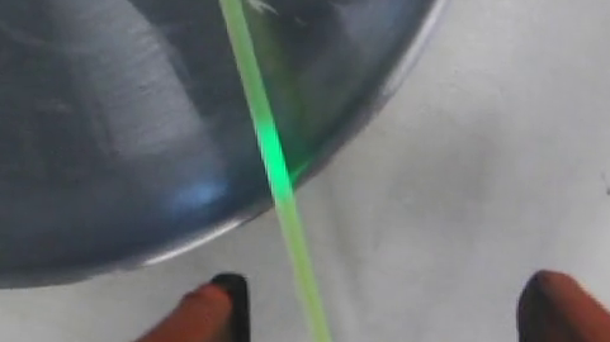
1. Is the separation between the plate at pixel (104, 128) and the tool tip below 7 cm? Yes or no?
No.
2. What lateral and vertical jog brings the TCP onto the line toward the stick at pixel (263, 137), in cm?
Jog 3.4 cm left and 1.8 cm up.
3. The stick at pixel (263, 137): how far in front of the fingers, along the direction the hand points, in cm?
Looks like 5.6 cm.
